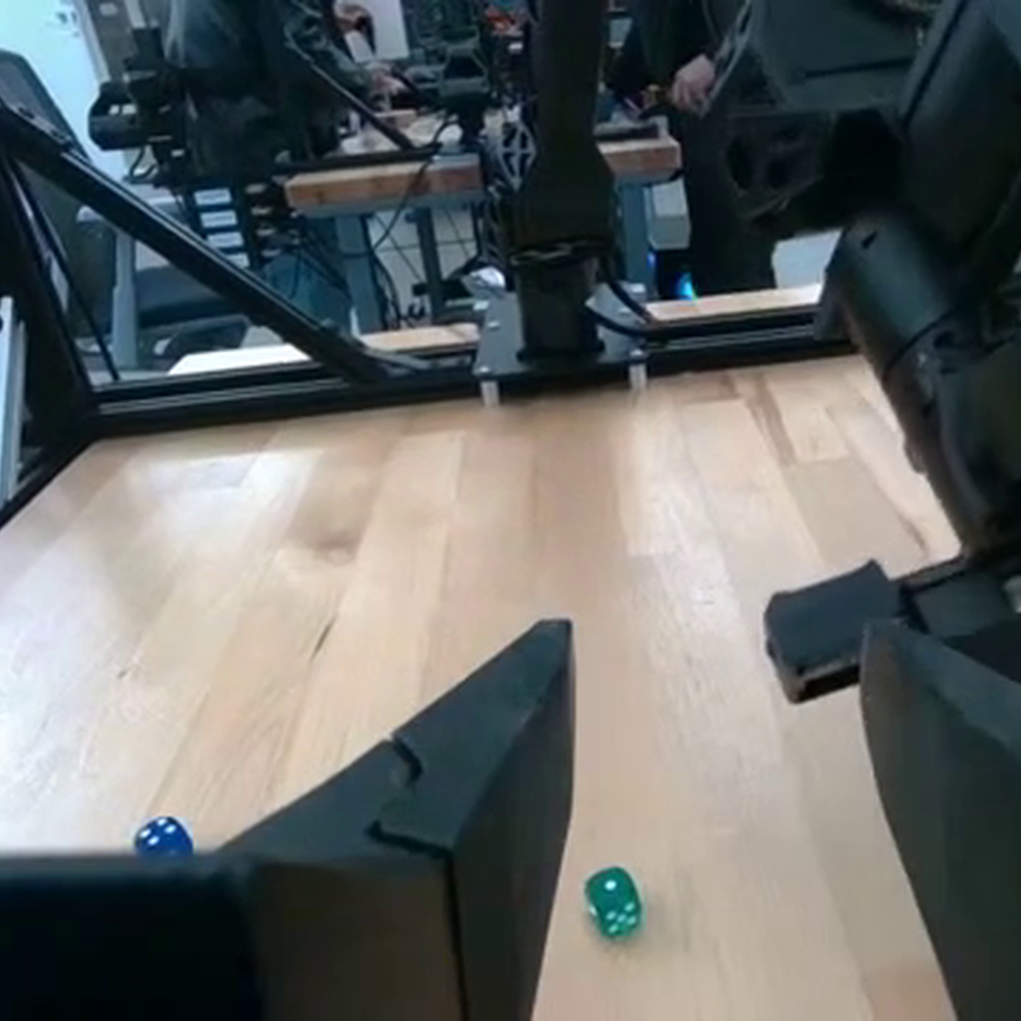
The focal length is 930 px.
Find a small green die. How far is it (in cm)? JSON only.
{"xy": [611, 894], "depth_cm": 27.6}
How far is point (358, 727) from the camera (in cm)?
36.8
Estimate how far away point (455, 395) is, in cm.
67.8
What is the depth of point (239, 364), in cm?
73.5
